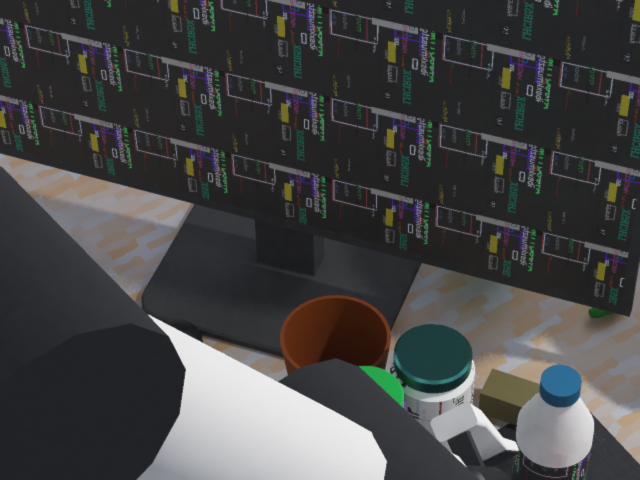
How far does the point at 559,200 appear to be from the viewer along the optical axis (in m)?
1.43

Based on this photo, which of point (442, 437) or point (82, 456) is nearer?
point (82, 456)

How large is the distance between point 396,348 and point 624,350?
269 millimetres

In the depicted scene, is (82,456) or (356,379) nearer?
(82,456)

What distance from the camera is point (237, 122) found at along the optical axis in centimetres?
149.4

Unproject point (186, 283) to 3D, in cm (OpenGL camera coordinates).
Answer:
(-11.9, -3.9, -161.1)

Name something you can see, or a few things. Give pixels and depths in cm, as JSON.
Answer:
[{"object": "monitor", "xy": [344, 143], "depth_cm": 146.6}]

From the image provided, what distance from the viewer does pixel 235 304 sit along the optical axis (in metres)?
1.59

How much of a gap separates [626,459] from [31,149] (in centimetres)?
58.6

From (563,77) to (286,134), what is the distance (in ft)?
0.84

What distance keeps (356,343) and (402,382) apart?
0.11 m

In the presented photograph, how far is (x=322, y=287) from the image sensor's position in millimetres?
1605

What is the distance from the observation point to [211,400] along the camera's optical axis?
0.72m

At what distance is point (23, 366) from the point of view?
0.61 meters

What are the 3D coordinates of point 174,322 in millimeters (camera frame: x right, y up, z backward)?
(-123, -70, -1538)

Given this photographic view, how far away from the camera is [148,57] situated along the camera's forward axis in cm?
147.8

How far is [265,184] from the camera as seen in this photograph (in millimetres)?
1536

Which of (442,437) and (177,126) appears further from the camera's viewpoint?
(177,126)
